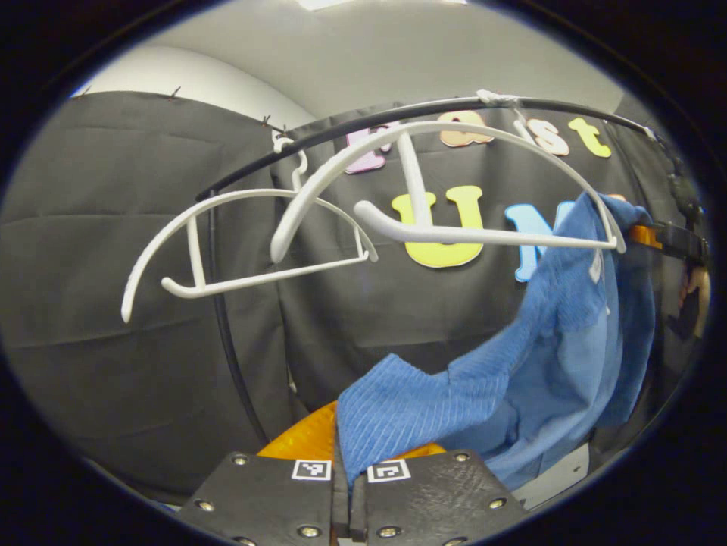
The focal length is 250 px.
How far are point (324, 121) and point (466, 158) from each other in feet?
2.680

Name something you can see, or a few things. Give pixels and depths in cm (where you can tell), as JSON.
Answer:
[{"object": "black curved rail", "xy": [335, 129], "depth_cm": 25.3}, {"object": "blue ribbed garment", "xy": [532, 364]}, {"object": "white hanger", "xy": [472, 235]}]

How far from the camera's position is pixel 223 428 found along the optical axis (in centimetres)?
65.2

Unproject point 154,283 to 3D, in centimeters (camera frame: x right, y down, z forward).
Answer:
(-70.3, 3.6, 59.0)

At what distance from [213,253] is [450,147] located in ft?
3.232

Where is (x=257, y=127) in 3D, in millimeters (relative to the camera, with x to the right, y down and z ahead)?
(-612, -984, 1089)

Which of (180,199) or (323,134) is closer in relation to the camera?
(323,134)

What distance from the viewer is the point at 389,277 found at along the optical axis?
839 mm

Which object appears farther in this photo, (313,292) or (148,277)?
(313,292)

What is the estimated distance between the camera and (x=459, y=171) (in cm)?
84.3

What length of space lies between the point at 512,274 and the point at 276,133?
1.542m

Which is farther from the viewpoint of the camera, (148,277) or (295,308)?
(295,308)

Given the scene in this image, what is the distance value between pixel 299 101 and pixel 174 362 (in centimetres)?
311.7

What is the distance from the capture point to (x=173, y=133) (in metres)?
0.631

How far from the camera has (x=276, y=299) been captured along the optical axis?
3.210 ft

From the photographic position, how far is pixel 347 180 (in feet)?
3.296

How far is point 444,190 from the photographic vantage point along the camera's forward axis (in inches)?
33.70

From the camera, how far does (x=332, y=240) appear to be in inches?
37.42
